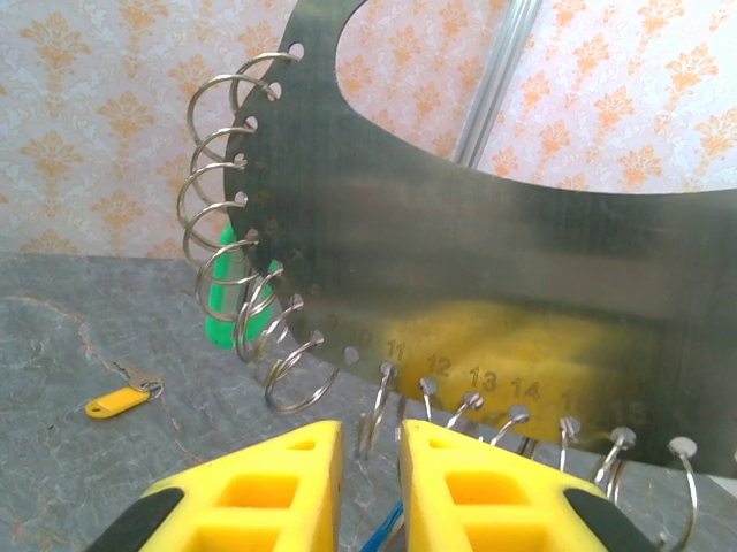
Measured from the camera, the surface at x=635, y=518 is 0.406 m away.
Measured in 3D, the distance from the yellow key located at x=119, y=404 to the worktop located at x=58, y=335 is 0.112 m.
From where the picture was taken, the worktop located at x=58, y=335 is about 0.399 m away.
